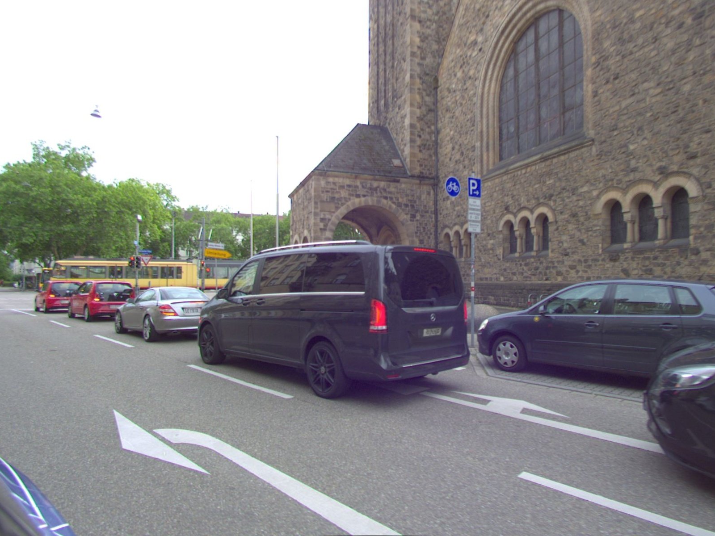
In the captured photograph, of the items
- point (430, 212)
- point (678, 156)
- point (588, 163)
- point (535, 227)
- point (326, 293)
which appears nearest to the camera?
point (326, 293)

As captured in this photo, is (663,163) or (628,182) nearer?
(663,163)

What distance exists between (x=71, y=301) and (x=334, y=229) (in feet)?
38.5

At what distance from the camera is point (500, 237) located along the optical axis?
19441mm

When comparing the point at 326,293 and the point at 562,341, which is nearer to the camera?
the point at 326,293

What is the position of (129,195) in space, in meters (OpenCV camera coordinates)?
(-35.08, -10.82, 70.62)

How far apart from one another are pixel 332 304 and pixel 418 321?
1036 mm

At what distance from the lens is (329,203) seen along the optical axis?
23.2 m

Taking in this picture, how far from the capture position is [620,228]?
1422cm

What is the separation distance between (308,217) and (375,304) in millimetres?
19498

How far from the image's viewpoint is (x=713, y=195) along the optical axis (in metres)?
11.0

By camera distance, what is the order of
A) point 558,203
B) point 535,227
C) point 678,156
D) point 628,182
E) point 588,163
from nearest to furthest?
point 678,156 < point 628,182 < point 588,163 < point 558,203 < point 535,227

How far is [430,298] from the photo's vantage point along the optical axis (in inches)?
210

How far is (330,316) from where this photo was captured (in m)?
5.37

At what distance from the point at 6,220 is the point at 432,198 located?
63328 mm

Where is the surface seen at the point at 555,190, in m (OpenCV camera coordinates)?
(7.40, -2.79, 16.28)

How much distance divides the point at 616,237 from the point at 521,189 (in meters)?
4.72

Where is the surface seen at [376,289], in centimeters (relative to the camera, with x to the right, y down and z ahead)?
(21, 22, 481)

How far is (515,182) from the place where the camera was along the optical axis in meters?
18.4

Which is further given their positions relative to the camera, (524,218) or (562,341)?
(524,218)

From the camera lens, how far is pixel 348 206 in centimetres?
2351

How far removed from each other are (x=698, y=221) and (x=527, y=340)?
8403mm

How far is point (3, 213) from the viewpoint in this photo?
63.4 metres
